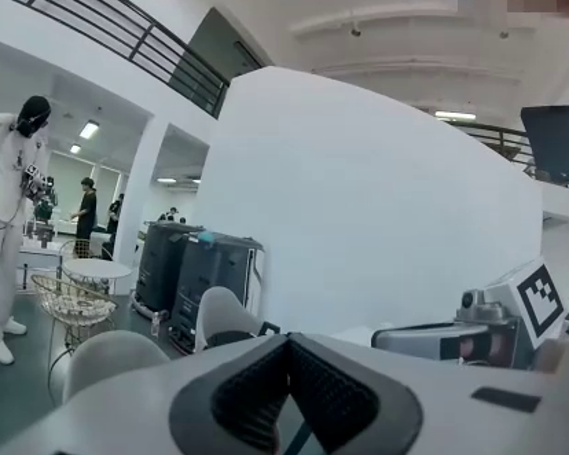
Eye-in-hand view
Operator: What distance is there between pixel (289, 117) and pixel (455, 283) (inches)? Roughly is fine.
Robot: about 95 inches
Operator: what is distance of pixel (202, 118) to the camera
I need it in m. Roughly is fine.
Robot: about 2.84 meters
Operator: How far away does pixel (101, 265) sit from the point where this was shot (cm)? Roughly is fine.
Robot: about 124 centimeters
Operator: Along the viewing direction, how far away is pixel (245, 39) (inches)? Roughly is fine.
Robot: about 131 inches
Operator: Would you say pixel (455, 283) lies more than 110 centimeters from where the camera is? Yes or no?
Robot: yes
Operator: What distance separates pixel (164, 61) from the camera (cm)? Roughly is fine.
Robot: about 225 centimeters
